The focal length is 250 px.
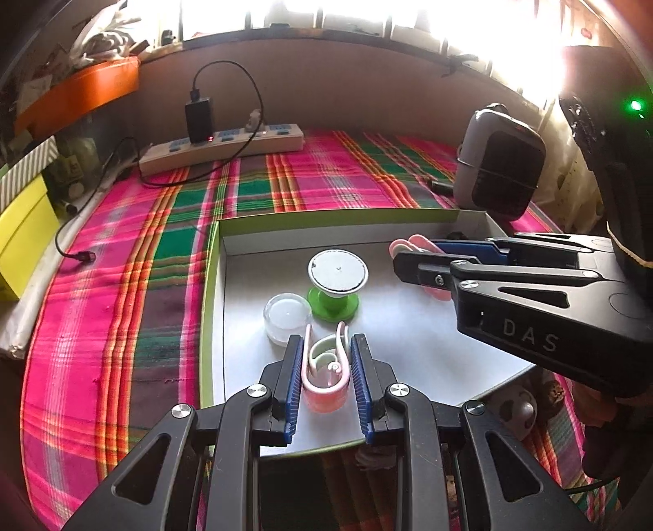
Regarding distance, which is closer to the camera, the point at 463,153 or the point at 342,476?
the point at 342,476

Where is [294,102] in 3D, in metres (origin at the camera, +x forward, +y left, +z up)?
(0.401, 0.061, 0.339)

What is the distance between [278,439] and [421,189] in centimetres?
30.3

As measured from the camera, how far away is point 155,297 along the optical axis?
0.503 ft

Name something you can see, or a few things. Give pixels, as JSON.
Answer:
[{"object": "small clear jar", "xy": [286, 319]}]

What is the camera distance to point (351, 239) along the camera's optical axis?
0.197m

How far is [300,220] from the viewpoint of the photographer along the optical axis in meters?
0.175

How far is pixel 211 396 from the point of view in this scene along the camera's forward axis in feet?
0.313

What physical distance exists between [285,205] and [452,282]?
0.180 m

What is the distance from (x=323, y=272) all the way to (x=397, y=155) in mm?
329

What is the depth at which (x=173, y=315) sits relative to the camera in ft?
0.481

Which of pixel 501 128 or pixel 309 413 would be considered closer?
pixel 309 413

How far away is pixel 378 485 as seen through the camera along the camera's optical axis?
0.093 metres

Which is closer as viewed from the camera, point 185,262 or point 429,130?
point 185,262

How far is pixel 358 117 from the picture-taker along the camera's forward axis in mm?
440

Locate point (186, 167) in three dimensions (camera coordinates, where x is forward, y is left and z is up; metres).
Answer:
(0.294, 0.200, 0.157)

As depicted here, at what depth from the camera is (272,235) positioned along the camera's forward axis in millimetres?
178

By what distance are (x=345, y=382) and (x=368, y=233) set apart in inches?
5.02
